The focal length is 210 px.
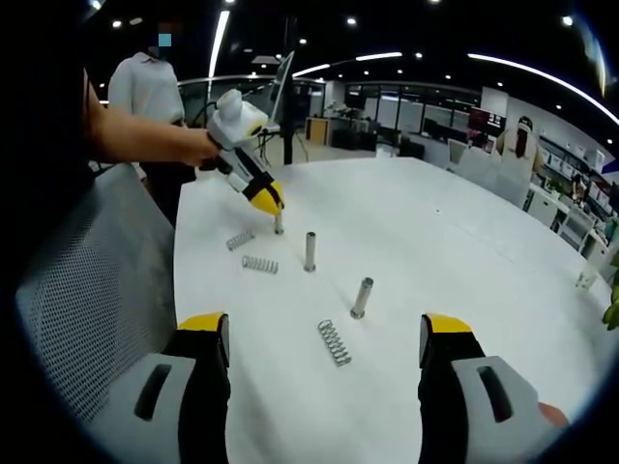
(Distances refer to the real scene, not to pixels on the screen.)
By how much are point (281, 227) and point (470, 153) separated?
1.124m

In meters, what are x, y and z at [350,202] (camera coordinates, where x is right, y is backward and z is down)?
(0.076, -0.479, -0.064)

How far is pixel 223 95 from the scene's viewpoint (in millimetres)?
225

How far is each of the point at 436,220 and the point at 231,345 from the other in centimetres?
47.0

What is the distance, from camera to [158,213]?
1.014 feet

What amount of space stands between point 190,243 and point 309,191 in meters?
0.314

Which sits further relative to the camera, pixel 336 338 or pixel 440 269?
pixel 440 269

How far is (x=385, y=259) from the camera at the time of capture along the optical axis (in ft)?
1.009

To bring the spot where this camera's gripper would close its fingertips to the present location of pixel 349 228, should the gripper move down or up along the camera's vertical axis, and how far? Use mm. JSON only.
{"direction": "up", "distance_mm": 64}

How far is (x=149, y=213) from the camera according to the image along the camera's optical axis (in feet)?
0.903

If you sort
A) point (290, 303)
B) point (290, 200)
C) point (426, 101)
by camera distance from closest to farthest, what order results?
point (290, 303)
point (290, 200)
point (426, 101)

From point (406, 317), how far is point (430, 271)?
10.6 cm

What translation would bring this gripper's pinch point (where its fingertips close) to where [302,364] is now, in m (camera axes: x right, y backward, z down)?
(-0.020, -0.040, 0.068)

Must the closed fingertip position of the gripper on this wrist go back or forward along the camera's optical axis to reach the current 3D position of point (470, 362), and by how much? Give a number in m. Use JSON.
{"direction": "back", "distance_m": 0.084}

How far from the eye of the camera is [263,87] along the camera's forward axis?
4308mm

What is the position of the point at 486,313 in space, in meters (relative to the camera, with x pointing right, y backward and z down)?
(0.240, -0.201, 0.121)

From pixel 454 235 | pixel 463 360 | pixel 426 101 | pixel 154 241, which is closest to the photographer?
pixel 463 360

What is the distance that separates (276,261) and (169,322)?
0.599 feet

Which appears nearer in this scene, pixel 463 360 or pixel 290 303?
pixel 463 360

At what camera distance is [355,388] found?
0.474 ft

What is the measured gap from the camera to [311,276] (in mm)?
270

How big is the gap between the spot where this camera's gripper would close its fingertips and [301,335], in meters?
0.088

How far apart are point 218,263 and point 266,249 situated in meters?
0.080

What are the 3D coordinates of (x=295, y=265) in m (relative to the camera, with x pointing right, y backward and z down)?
(-0.033, -0.289, 0.051)

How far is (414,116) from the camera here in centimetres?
421.3

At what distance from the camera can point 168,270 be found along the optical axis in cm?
26.9
